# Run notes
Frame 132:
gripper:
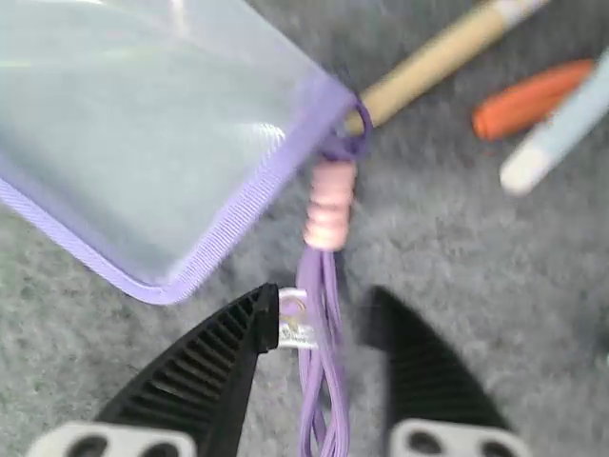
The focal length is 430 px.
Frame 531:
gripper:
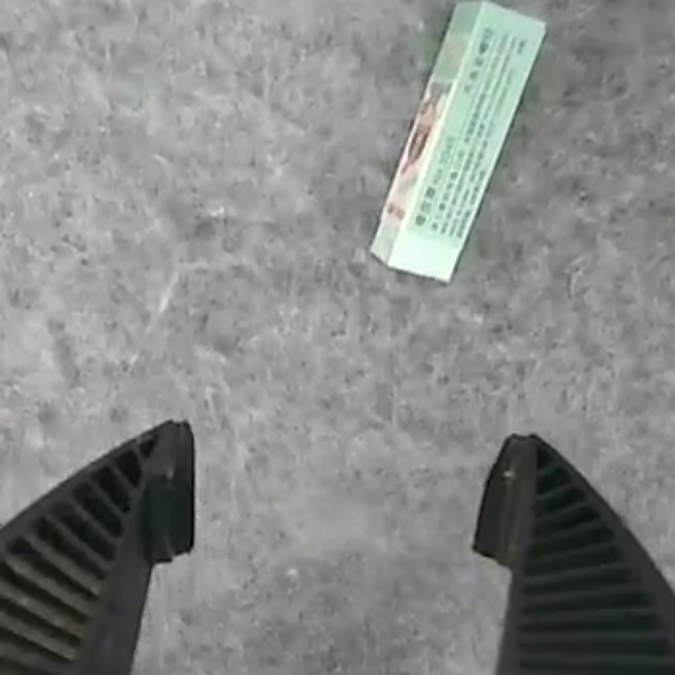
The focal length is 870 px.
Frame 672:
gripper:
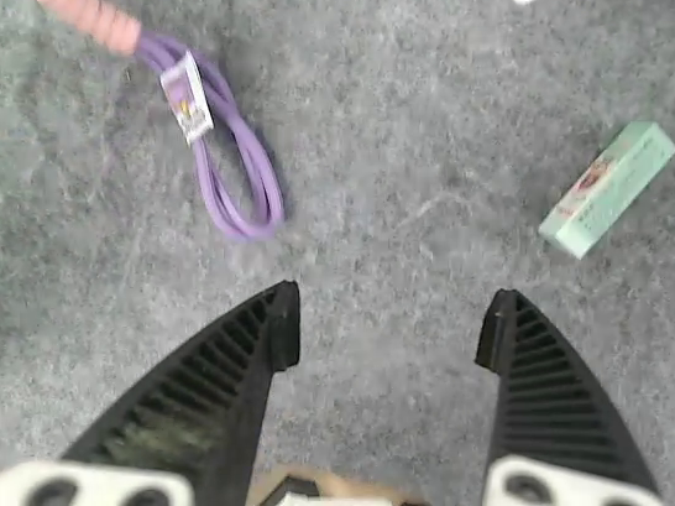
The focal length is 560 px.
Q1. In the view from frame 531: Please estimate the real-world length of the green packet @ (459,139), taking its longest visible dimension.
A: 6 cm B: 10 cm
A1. A

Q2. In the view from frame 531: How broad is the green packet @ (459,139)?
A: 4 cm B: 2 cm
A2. B

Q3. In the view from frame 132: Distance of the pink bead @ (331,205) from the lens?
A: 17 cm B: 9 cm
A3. A

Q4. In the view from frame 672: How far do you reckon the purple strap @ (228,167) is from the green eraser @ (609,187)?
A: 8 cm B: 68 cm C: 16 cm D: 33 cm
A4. C

